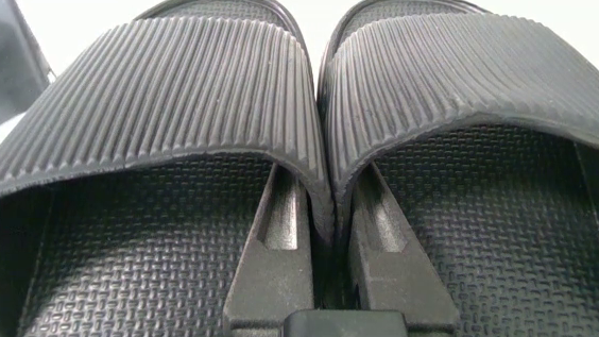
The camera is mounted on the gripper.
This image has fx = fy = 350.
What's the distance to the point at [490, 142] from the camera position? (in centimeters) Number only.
11.1
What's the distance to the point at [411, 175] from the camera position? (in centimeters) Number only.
10.5
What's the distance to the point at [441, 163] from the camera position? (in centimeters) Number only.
10.9
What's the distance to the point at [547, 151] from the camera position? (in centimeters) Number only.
10.5
